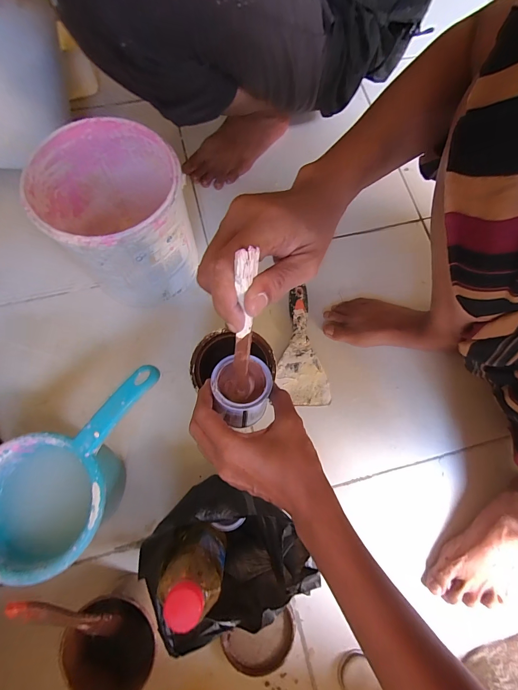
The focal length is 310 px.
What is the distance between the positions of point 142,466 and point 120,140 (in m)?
0.449

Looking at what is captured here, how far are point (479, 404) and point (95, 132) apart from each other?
2.221ft

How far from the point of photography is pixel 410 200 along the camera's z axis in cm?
57.1

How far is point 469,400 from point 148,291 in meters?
0.530

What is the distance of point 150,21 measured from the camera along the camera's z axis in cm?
27.2

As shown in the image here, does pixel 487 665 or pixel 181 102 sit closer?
pixel 181 102

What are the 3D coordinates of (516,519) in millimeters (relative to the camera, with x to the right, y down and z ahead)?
(327, 222, 398)

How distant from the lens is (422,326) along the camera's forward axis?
47.5cm

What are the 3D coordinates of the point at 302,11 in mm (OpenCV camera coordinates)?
(51, -390, 365)

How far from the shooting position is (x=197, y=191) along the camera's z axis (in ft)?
1.986

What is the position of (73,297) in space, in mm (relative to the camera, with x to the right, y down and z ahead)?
(-310, -80, 523)

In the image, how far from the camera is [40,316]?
0.514 metres

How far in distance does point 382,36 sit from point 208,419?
0.601 meters

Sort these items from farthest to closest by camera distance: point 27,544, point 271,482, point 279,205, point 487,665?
point 487,665 → point 27,544 → point 271,482 → point 279,205

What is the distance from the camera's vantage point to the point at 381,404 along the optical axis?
1.630ft

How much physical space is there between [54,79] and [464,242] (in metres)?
0.586

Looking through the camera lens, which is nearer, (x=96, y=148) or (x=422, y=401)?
(x=96, y=148)

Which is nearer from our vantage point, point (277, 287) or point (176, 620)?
point (277, 287)

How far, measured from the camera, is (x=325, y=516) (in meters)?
0.236

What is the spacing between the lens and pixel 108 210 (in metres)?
0.518

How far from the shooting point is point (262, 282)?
178mm

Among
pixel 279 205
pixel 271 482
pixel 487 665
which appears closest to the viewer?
pixel 279 205

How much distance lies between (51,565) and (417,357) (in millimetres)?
541
